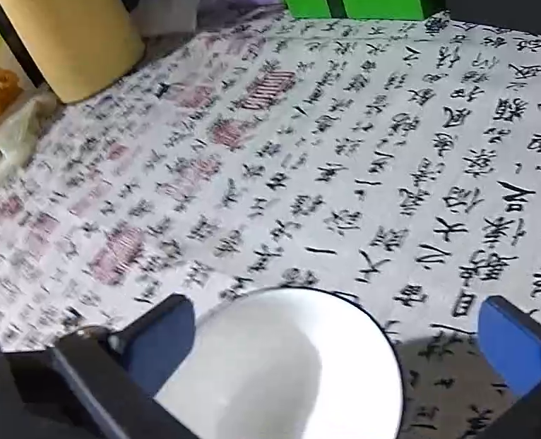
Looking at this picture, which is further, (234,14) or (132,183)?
(234,14)

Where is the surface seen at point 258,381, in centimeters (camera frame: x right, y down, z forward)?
(-0.8, 8.4, 26.5)

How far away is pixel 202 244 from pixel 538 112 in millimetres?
265

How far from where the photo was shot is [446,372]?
24.8 centimetres

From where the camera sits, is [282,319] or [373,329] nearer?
[373,329]

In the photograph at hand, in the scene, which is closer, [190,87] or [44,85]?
[190,87]

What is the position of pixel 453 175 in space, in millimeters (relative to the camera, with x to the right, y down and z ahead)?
(122, -29, 336)

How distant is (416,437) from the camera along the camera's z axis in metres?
0.233

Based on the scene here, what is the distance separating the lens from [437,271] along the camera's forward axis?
0.292 m

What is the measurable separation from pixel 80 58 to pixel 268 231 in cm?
41.2

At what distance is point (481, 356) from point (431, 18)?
0.362 meters

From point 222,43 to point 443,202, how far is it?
38.0cm

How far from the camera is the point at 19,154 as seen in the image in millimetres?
605

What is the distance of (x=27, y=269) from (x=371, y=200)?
31.6cm

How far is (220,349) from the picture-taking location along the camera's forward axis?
255mm

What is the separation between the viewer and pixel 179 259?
380mm

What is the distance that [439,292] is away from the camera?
0.925 feet

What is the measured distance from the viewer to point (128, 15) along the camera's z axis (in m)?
0.663

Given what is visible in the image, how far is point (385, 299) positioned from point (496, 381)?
83 mm

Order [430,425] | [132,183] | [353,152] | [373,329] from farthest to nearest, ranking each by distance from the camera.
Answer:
1. [132,183]
2. [353,152]
3. [430,425]
4. [373,329]

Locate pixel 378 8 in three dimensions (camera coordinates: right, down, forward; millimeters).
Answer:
(109, -220, 508)

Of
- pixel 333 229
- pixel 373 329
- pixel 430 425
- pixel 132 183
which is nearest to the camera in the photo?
pixel 373 329

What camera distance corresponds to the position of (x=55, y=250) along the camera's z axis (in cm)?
45.2
